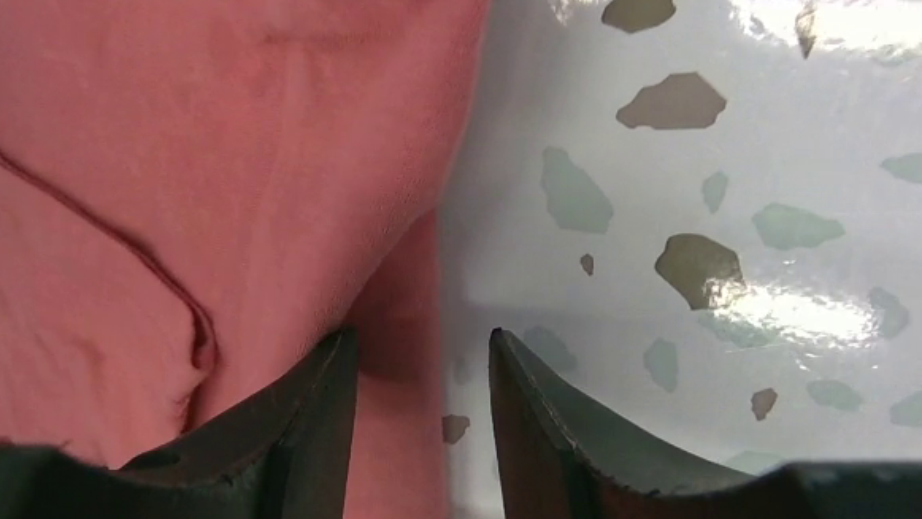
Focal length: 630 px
is the cloth at (203, 81) left of the jaws
Yes
How much further along its pointing direction must the tool tip go to reach the level of the cloth at (203, 81)?
To be level with the cloth at (203, 81), the gripper must still advance 4.9 cm.
